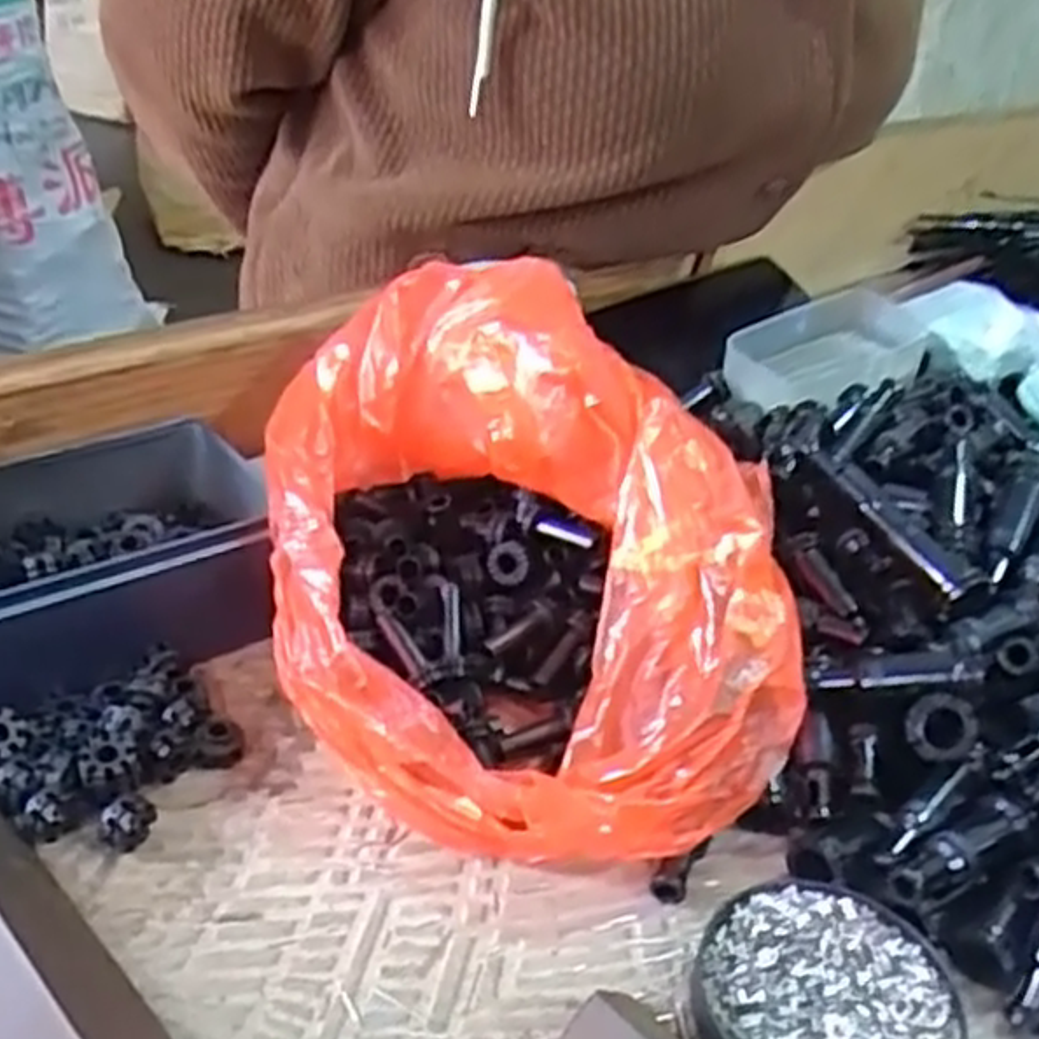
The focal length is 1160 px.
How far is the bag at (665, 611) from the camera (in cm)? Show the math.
Endpoints: (535, 257), (535, 866)
True span ≈ 23.2 cm
Span in the image = 866 − 257 = 609 px
Distance = focal length × true span ÷ span in the image = 1160 × 23.2 ÷ 609 = 44.2 cm
